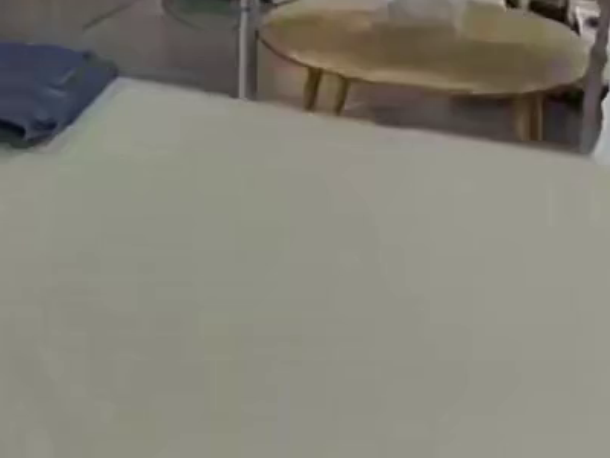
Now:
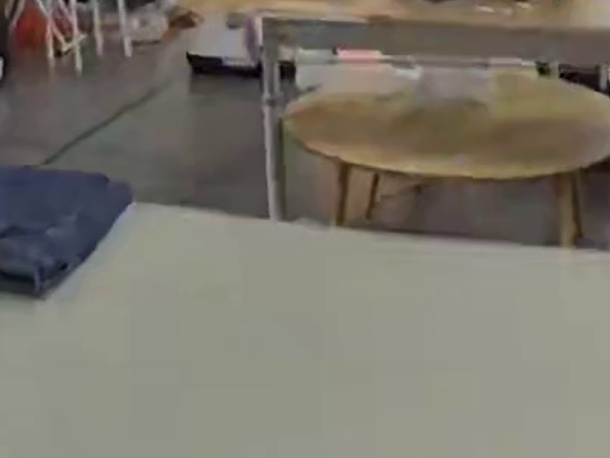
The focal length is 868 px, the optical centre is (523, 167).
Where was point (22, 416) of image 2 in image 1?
[12, 246]
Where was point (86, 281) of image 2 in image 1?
[76, 138]
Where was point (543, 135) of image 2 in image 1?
[508, 57]
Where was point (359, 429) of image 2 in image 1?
[324, 275]
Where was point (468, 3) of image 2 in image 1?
out of view
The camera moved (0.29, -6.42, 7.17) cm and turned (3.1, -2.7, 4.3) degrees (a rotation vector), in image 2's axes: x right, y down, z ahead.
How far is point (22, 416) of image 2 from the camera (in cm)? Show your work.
Match in image 1: (12, 246)
Lens distortion: too large to triangulate
Estimated depth ≈ 60.9 cm
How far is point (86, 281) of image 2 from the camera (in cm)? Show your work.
Match in image 1: (76, 138)
Lens distortion: too large to triangulate
Estimated depth ≈ 82.2 cm
